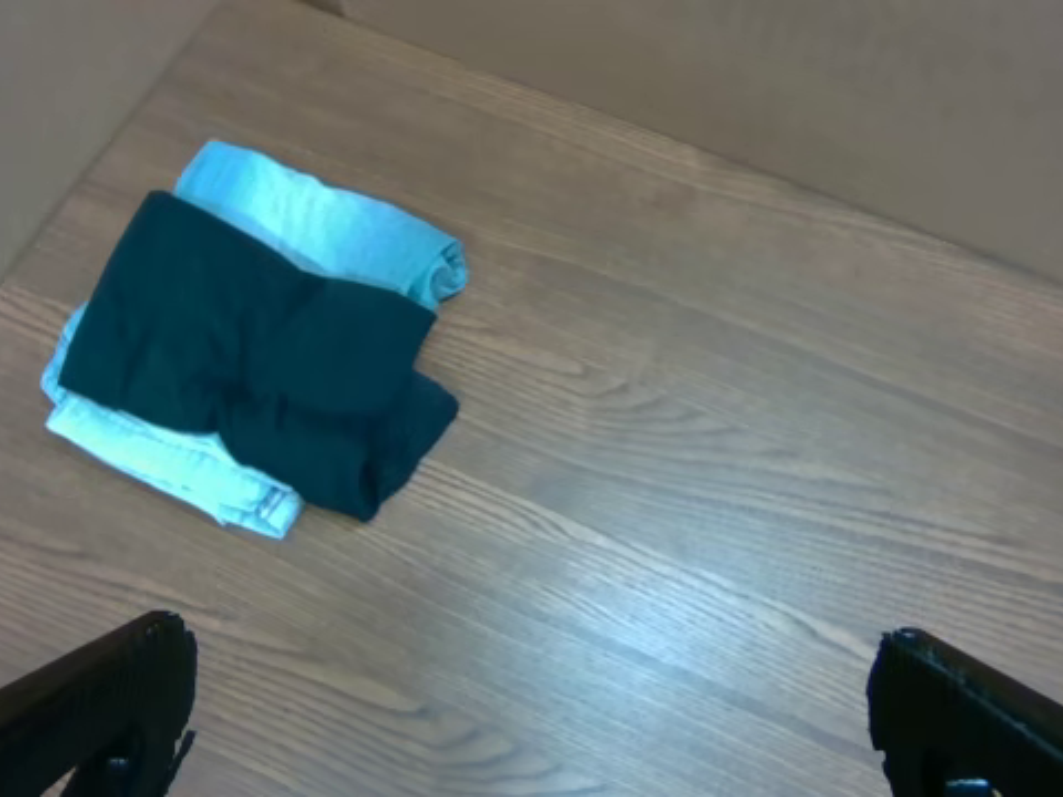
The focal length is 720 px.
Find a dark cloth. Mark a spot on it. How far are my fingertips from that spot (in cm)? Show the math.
Where the fingertips would meet: pixel (531, 655), depth ≈ 9.5 cm
Dark cloth: pixel (238, 346), depth ≈ 52.3 cm
Ahead = object depth − fingertip depth = 52.3 − 9.5 = 42.8 cm
Right of the fingertips ≈ -21.8 cm
Down from the fingertips ≈ -7.3 cm
Straight-line distance = √(ahead² + right² + down²) = √(42.8² + (-21.8)² + (-7.3)²) = 48.6 cm
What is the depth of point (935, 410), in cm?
60.3
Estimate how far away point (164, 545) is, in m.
0.525
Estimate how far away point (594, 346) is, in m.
0.603
